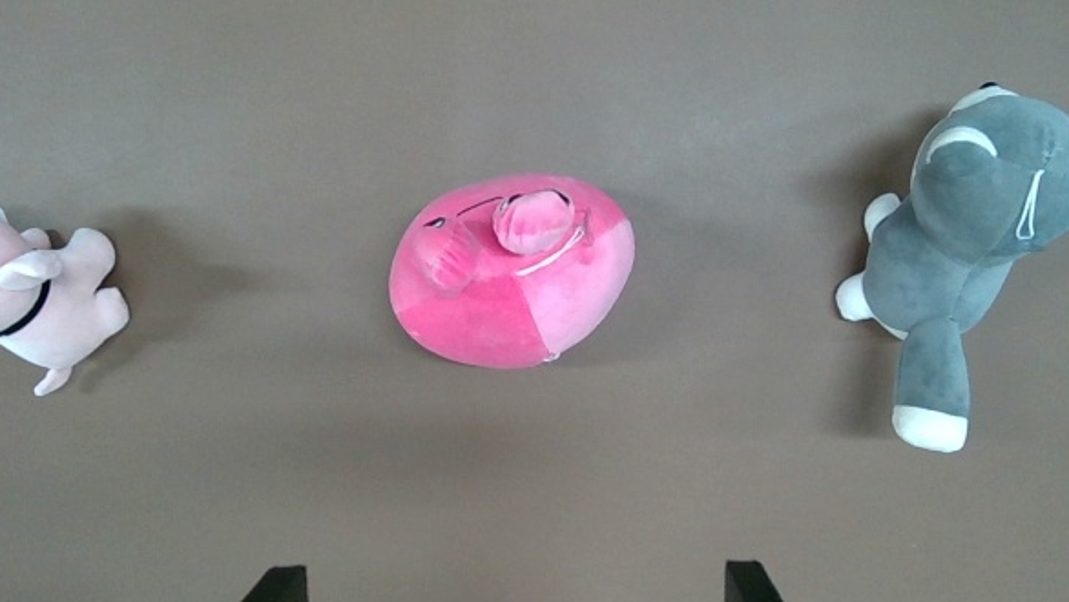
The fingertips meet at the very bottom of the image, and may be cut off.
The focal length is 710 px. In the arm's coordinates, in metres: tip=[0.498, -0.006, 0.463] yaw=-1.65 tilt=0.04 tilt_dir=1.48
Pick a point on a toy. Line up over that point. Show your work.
Toy: at (513, 265)
Spot straight below the gripper: (563, 343)
Error right in the image ~ -0.031 m
Error up in the image ~ 0.059 m
Image right, in the arm's axes = (cos(yaw), sin(yaw)) = (cos(-1.65), sin(-1.65)) = (-0.079, -0.997)
Image up, in the arm's axes = (-sin(yaw), cos(yaw)) = (0.997, -0.079)
Move = error right * image right + error up * image up = -0.031 * (-0.079, -0.997) + 0.059 * (0.997, -0.079) = (0.061, 0.026) m
New position = tip + move = (0.498, -0.006) + (0.061, 0.026) = (0.559, 0.020) m
Length of the move = sqrt(0.061**2 + 0.026**2) = 0.066 m
Already lined up (within 0.02 m)? 0.066 >= 0.02, so no
